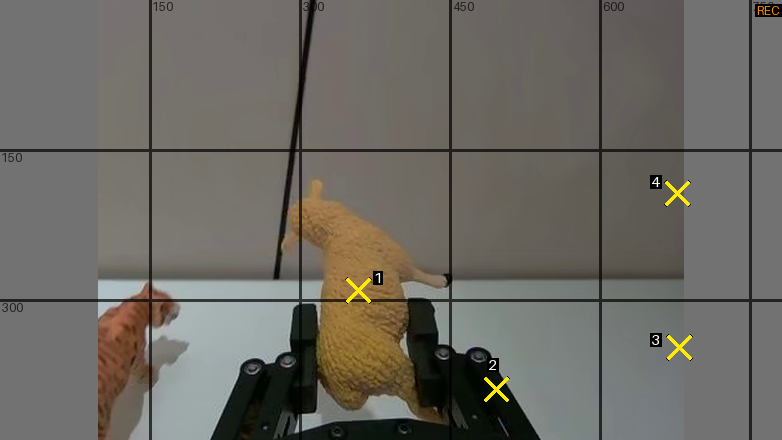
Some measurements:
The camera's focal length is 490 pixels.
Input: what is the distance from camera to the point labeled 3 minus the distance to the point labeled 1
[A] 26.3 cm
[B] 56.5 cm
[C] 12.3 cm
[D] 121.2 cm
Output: [A]
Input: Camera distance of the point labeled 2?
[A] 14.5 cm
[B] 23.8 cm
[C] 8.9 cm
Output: [A]
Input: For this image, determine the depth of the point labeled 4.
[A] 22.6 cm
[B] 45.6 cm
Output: [B]
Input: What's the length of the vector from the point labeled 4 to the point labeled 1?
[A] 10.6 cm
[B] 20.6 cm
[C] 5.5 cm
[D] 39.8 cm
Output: [D]
